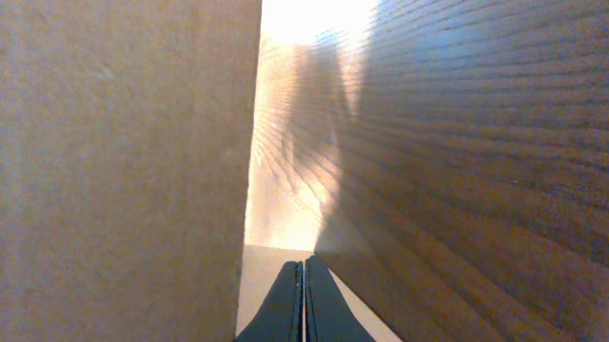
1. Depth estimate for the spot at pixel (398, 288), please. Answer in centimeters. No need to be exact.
Approximately 17 cm.
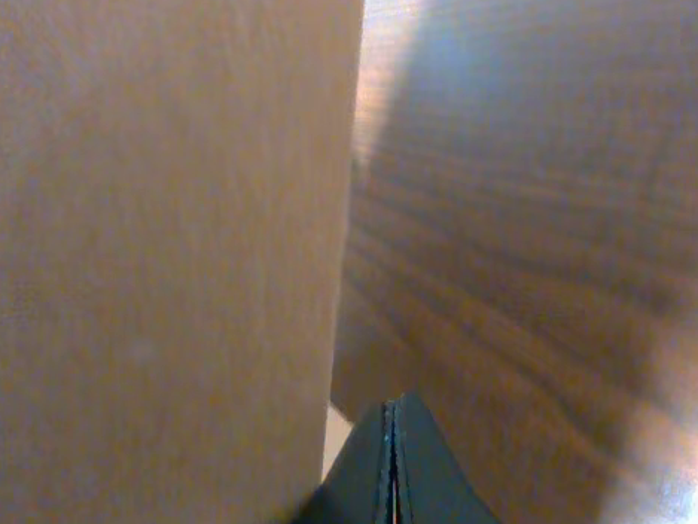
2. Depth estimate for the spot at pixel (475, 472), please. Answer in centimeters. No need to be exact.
Approximately 18 cm.
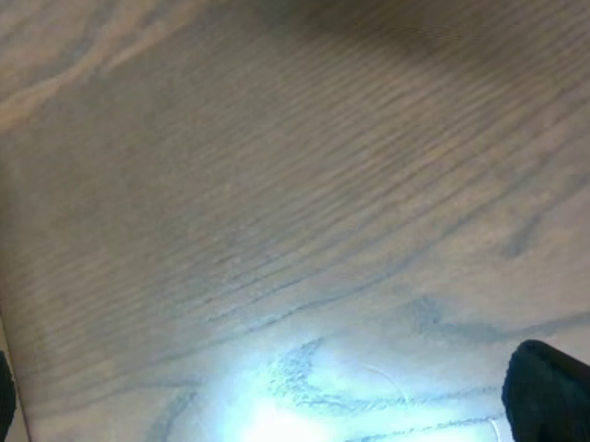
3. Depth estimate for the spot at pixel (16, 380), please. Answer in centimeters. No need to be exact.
Approximately 29 cm.
